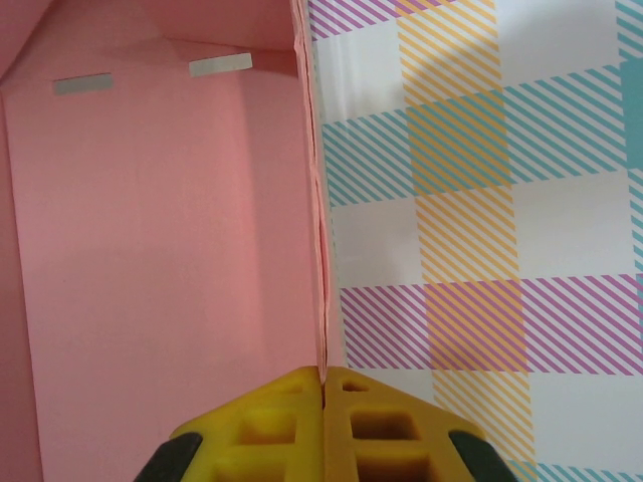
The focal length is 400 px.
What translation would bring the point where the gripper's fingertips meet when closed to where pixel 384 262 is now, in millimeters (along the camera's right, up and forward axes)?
(67, 14, 309)

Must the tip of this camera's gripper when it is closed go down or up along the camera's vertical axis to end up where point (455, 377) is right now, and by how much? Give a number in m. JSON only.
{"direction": "down", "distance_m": 0.097}

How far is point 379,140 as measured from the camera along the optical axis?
392 mm

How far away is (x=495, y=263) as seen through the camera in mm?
365

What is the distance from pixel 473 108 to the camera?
0.360 meters

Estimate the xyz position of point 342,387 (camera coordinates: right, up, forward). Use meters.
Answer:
(0.005, -0.030, 0.081)

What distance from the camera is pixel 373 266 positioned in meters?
0.406

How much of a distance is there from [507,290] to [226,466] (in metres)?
0.357

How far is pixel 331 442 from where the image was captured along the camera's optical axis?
0.061 metres

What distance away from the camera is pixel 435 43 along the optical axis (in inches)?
14.42

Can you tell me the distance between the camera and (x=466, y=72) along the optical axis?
359 millimetres

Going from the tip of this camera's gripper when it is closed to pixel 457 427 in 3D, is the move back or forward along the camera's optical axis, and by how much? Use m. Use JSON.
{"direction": "back", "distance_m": 0.028}

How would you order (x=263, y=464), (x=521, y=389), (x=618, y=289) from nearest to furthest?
(x=263, y=464) → (x=618, y=289) → (x=521, y=389)

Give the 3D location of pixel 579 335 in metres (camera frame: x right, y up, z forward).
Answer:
(0.230, -0.082, 0.343)

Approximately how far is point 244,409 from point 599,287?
366 mm

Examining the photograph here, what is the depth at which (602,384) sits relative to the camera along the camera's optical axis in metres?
0.339

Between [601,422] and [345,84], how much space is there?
390mm

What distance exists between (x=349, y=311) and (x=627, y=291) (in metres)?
0.246

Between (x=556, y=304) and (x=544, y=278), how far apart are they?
0.025 meters

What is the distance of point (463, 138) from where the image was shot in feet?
1.197

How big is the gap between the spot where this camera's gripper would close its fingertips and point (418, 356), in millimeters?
331

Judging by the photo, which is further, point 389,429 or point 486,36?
point 486,36

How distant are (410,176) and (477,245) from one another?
9.1 centimetres

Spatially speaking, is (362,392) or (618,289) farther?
(618,289)

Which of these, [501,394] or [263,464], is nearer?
[263,464]

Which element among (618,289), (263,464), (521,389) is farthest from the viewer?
(521,389)

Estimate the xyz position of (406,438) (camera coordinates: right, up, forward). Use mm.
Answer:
(16, -35, 70)
